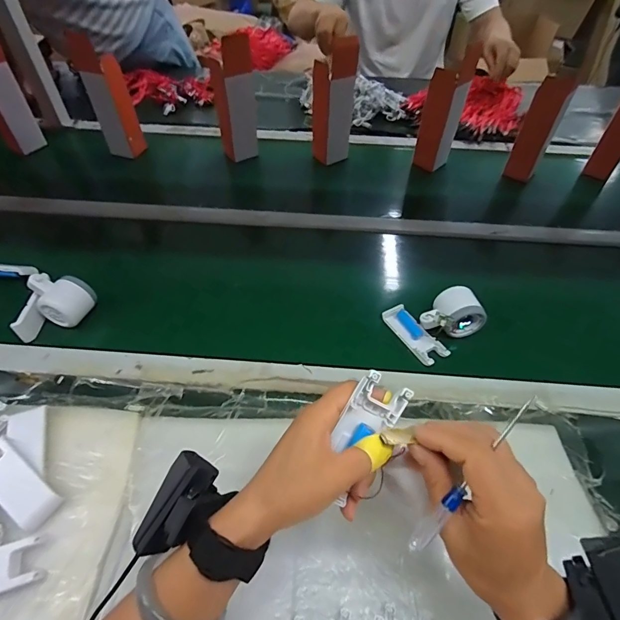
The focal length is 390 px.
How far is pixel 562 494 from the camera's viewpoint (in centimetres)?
41.5

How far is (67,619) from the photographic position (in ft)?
1.116

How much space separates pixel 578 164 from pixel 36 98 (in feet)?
4.360

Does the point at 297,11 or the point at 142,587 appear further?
the point at 297,11

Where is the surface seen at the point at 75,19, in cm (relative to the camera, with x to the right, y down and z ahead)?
(-62.0, -76.7, 102.1)

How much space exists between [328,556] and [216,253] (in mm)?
594

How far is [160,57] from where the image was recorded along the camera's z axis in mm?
1181

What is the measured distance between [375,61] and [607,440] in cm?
134.5

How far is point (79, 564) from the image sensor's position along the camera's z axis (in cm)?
36.5

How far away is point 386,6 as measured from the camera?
124.0 centimetres

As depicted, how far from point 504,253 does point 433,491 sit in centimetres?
64.1

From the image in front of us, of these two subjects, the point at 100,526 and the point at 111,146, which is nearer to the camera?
the point at 100,526

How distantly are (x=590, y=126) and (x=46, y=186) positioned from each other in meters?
1.314

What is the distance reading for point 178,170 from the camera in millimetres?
1005

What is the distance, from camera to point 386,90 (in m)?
1.062

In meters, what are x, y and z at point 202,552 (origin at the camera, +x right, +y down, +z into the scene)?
(-0.072, 0.162, 0.259)

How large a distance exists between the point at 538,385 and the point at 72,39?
5.130 feet

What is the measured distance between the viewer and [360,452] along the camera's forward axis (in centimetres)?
26.0

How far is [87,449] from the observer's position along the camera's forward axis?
1.421 feet

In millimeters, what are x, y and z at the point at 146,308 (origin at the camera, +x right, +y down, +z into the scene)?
(-317, -2, 748)

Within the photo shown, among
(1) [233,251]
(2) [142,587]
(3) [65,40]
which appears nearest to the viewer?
(2) [142,587]

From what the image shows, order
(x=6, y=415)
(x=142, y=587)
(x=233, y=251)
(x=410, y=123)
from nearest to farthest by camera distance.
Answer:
(x=142, y=587) → (x=6, y=415) → (x=233, y=251) → (x=410, y=123)

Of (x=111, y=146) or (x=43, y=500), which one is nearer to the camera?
(x=43, y=500)
